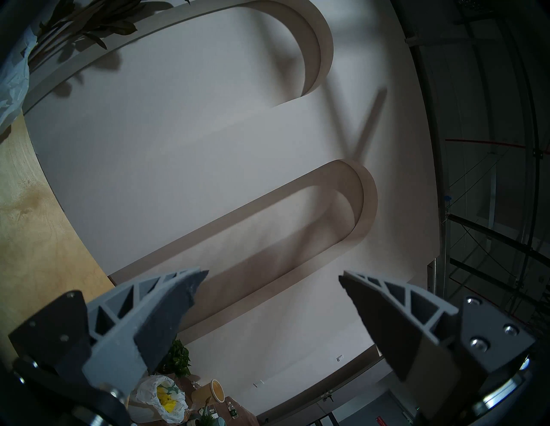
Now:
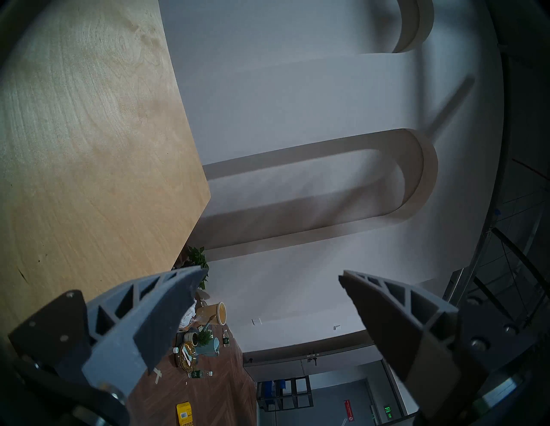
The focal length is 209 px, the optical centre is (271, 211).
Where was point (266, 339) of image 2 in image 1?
[275, 396]
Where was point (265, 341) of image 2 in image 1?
[274, 398]
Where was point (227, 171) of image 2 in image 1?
[178, 249]
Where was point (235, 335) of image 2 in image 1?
[241, 403]
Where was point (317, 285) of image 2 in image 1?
[304, 329]
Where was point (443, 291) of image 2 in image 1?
[425, 284]
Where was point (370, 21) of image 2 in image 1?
[274, 70]
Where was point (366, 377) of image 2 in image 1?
[388, 388]
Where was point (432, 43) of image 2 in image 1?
[336, 73]
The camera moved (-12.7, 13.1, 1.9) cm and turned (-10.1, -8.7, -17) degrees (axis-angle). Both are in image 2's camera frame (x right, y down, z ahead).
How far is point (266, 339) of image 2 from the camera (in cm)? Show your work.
Match in image 1: (275, 396)
Lens distortion: too large to triangulate
Depth ≈ 273.1 cm
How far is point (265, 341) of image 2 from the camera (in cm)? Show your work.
Match in image 1: (274, 398)
Lens distortion: too large to triangulate
Depth ≈ 275.9 cm
